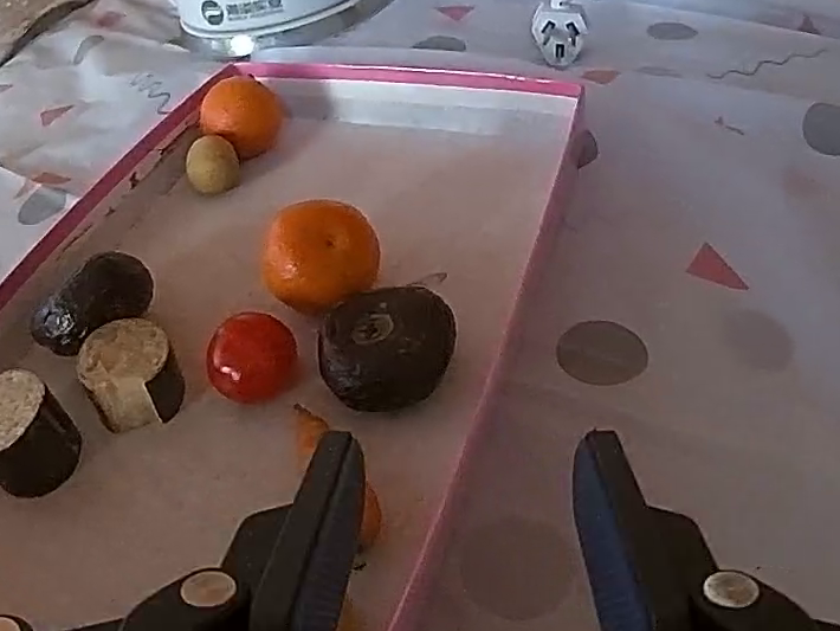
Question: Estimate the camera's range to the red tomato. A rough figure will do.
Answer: ~22 centimetres

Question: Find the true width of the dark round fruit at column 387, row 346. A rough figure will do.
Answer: ~4 centimetres

